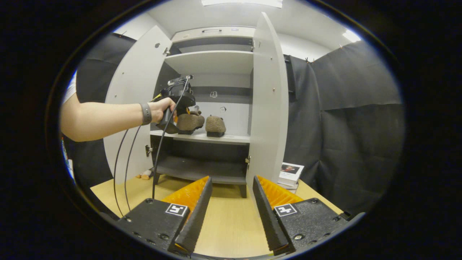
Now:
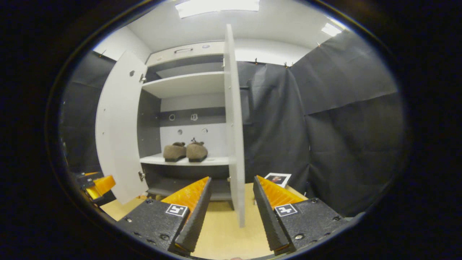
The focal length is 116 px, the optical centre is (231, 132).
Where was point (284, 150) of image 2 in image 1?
[297, 142]
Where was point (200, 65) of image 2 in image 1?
[227, 46]
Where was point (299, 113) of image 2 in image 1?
[316, 108]
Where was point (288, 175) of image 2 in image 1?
[301, 167]
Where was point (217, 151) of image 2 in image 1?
[235, 130]
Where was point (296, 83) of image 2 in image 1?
[315, 79]
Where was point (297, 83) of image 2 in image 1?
[317, 79]
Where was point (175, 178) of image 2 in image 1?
[184, 158]
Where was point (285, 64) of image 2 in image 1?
[306, 59]
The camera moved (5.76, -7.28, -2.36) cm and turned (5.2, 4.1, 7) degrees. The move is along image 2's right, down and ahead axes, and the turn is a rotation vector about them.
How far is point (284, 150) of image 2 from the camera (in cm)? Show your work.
Match in image 1: (297, 142)
Lens distortion: too large to triangulate
Depth by eye ≈ 101.9 cm
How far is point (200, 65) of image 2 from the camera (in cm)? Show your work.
Match in image 1: (227, 46)
Lens distortion: too large to triangulate
Depth by eye ≈ 59.4 cm
